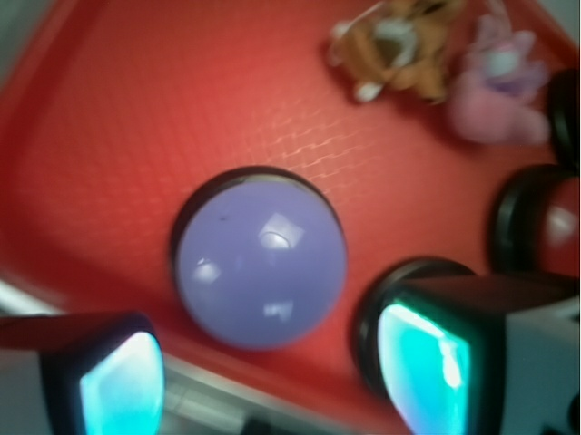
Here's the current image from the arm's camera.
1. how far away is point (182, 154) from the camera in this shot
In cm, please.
That's 14.4 cm.
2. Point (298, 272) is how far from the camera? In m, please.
The camera is 0.121 m from point (298, 272).
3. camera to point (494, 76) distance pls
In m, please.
Around 0.138 m.
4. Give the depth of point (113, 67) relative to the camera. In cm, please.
13.8 cm, roughly.
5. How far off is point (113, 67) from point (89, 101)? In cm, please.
My estimate is 2.0 cm.
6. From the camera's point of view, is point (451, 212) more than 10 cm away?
Yes
